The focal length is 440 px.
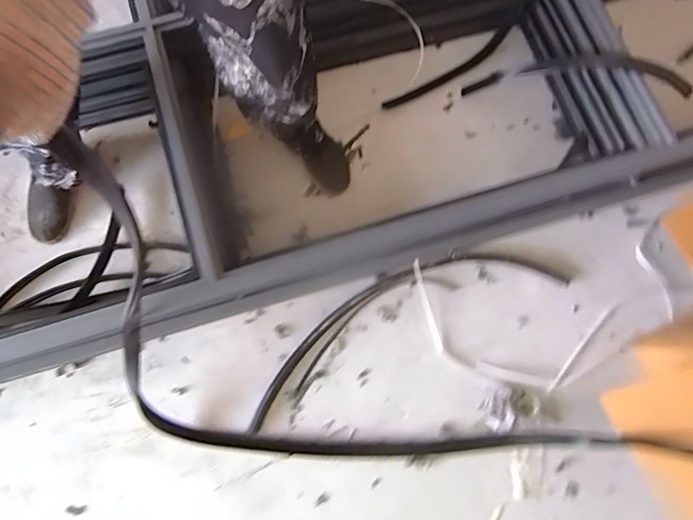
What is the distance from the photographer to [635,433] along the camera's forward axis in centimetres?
95.3

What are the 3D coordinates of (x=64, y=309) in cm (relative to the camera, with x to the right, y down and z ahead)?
(-63.4, 11.1, 93.5)

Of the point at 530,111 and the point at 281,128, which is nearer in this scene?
the point at 281,128

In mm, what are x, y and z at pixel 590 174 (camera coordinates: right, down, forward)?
(570, -207, 1073)

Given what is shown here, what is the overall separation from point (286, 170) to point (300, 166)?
1.52 inches

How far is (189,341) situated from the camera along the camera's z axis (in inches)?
38.99

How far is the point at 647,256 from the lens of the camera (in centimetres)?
113.4

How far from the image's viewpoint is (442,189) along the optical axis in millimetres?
1137

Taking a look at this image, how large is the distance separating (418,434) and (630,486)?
17.31 inches

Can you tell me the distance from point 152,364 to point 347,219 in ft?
1.850

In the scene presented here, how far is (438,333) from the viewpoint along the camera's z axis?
3.411 ft

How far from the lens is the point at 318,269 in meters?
1.021

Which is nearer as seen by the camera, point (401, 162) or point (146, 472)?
point (146, 472)

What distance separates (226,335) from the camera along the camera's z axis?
1003 mm

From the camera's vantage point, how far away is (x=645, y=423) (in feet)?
3.121

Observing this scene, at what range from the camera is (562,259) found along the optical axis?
1.090 m

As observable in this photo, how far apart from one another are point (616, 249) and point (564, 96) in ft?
1.360

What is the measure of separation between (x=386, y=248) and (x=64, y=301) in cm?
74.7

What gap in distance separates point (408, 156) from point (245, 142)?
0.434 meters

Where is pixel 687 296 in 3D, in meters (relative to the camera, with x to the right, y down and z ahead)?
(0.773, 0.077, 1.084)

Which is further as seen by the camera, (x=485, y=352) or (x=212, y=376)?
(x=485, y=352)
